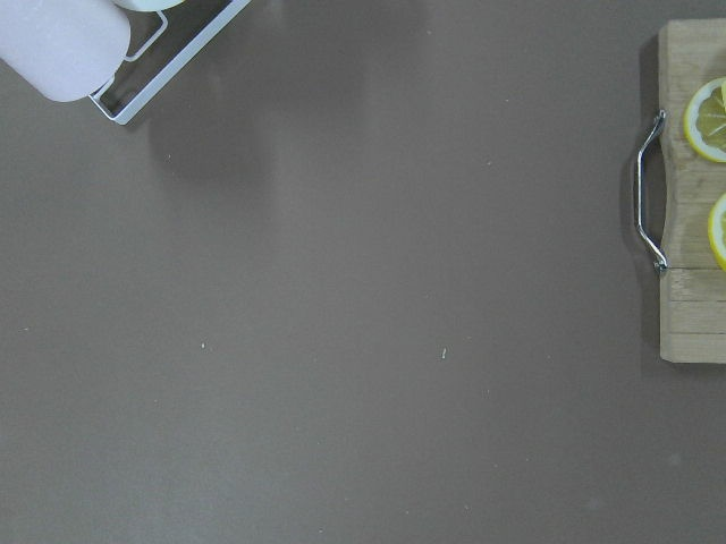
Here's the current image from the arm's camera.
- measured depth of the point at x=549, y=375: 38.6 centimetres
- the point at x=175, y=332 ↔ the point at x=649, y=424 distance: 36.1 centimetres
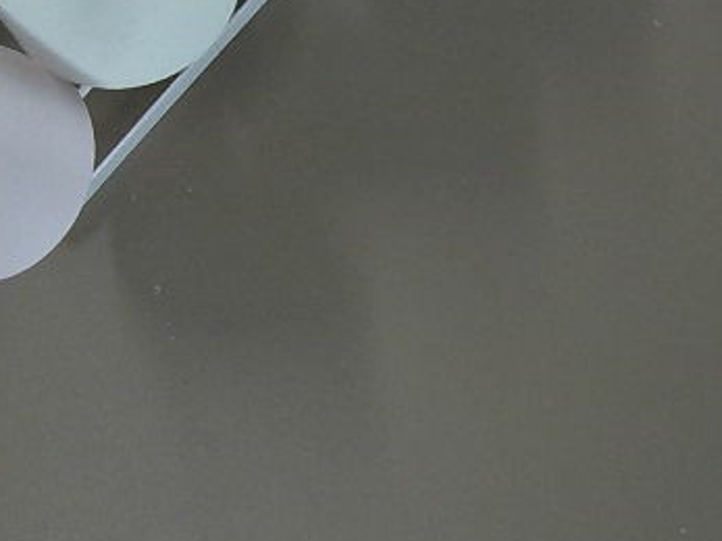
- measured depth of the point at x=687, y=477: 37.6 centimetres
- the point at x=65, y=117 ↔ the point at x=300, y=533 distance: 19.6 centimetres
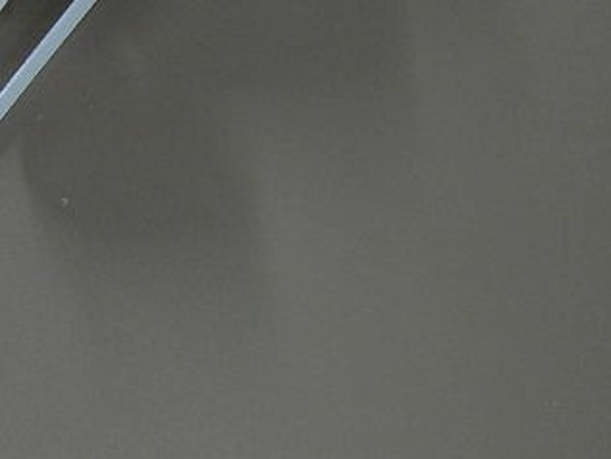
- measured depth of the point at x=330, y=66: 38.6 centimetres
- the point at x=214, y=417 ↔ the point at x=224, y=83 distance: 14.6 centimetres
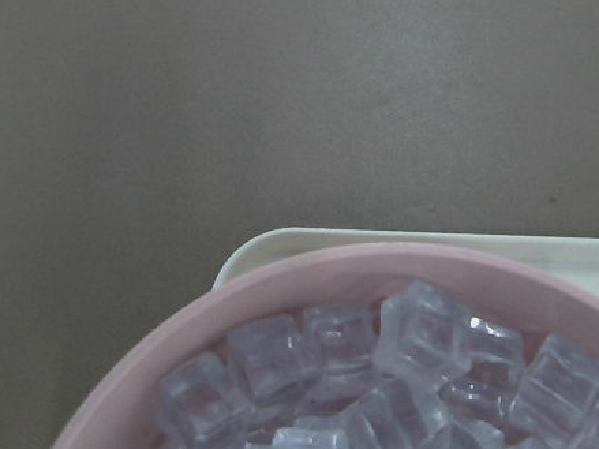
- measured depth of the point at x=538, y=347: 19.3 centimetres
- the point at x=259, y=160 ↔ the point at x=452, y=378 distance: 14.3 centimetres
